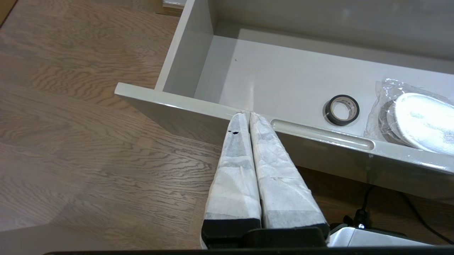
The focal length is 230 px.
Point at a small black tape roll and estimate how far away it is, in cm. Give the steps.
Position in the image: (345, 99)
Edge pixels: (330, 121), (353, 98)
Span in pixels = √((353 - 330)² + (121 - 98)²) = 33 px
Physical span ≈ 7.1 cm
Depth = focal length · physical span / span in pixels = 230 · 7.1 / 33 = 49.5 cm
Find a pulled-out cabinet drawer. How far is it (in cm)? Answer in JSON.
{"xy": [249, 62], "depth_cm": 54.9}
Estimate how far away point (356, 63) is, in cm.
52.2
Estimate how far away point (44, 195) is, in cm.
92.2
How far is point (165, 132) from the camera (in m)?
0.943
